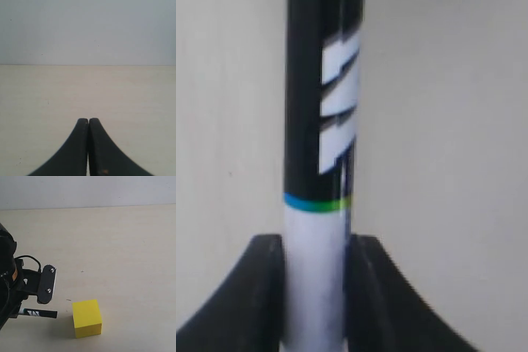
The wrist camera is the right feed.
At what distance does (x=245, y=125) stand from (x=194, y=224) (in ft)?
0.155

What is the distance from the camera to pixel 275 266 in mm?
100

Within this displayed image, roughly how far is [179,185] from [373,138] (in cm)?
7.0

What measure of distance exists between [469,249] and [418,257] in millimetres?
19

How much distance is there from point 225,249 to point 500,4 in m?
0.128

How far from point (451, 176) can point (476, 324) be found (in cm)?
7.3

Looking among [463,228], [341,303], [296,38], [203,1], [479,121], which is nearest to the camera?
[296,38]

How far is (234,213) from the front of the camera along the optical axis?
0.189 m

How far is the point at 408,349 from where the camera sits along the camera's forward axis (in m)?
0.077

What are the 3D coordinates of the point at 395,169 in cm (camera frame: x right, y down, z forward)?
(1.5, -0.2, 17.9)

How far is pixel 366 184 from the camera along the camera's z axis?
183 mm

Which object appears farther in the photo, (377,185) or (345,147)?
(377,185)

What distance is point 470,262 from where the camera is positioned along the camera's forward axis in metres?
0.202

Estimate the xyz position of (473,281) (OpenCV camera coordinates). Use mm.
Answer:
(45, 39, 208)

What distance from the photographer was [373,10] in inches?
5.88

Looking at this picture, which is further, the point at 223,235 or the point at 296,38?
the point at 223,235

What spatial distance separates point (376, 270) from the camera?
99mm

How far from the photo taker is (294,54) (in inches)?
3.49

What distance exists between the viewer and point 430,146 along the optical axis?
17.5 centimetres

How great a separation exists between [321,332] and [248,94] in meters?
0.084

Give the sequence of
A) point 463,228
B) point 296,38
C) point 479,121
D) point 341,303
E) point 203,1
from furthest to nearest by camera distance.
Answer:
point 463,228 > point 479,121 > point 203,1 > point 341,303 > point 296,38

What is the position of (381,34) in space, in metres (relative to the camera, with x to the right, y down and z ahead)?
(0.009, -0.042, 0.153)

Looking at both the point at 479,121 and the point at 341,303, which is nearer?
the point at 341,303
